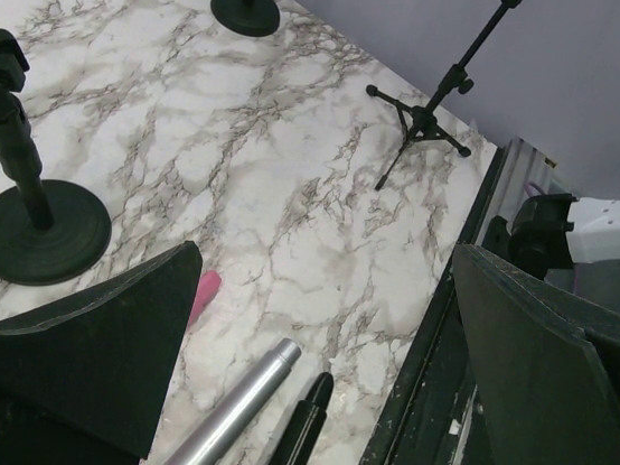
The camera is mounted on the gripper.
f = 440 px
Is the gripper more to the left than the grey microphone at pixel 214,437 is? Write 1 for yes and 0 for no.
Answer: 0
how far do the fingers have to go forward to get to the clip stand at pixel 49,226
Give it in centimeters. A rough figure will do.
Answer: 16 cm ahead.
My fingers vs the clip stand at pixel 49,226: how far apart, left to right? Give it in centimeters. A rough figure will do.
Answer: 27 cm left to line up with the clip stand at pixel 49,226.
